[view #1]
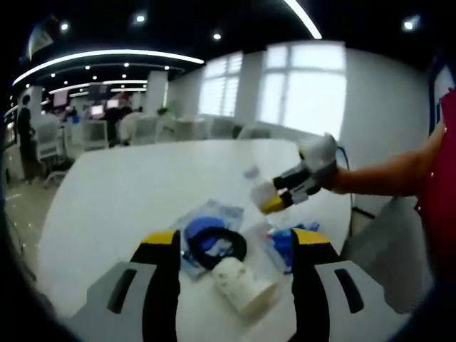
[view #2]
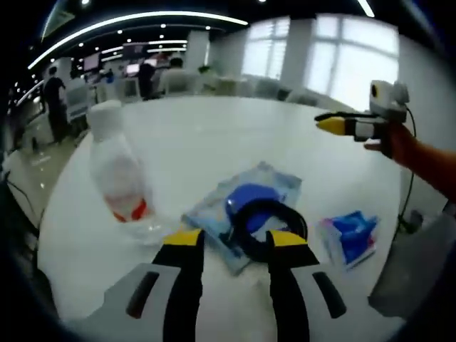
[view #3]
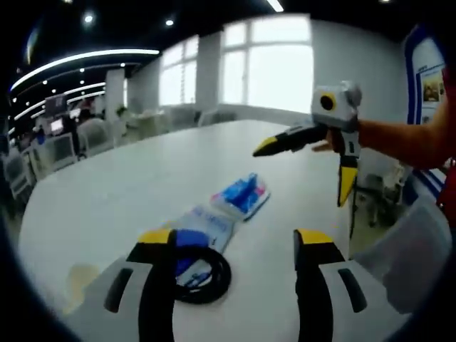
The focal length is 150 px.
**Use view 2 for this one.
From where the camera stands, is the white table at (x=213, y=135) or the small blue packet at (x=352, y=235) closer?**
small blue packet

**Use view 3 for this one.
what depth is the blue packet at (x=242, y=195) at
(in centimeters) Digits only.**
36.1

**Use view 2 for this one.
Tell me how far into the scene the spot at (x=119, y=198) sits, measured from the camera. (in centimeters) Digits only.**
10.3

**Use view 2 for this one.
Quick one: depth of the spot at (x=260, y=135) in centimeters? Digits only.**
49.7

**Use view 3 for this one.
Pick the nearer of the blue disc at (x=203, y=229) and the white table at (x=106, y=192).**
blue disc

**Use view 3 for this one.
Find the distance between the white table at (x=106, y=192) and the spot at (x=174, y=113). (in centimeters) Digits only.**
233.4

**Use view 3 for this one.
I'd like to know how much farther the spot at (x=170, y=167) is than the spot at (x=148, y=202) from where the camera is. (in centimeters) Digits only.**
19.7

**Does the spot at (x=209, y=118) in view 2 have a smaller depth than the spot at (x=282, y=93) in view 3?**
Yep

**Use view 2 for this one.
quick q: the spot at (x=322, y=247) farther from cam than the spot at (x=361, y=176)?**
Nope

